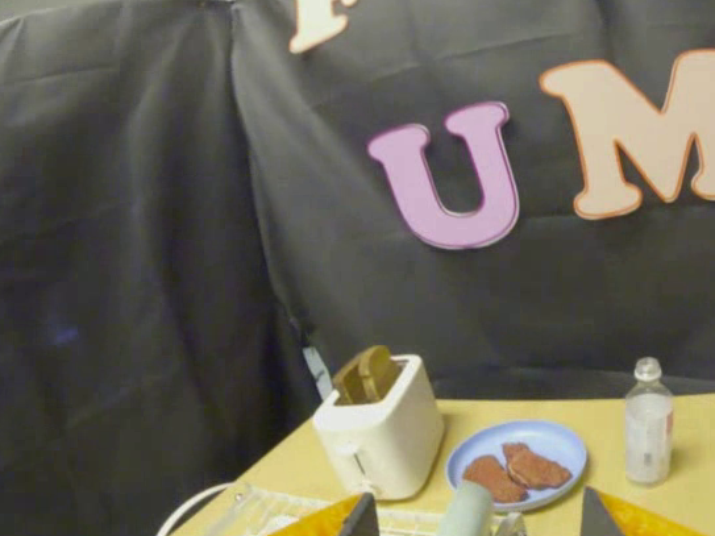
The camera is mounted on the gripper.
> How much further from the camera does the surface at [422, 237] appear to be than the plate at [547, 445]? A rough figure will do.
Just about 15 in.
> Give me the range from the camera to the surface at [529, 391]. A rough figure will do.
Roughly 34 in from the viewpoint.
> Is the camera closer to the surface at [420, 33] than to the surface at [450, 482]?
no
> How far from the camera would you say the surface at [368, 94] is? A rough figure will do.
About 35 in.
> what depth is the surface at [333, 208] at
A rough figure will do.
Around 40 in.
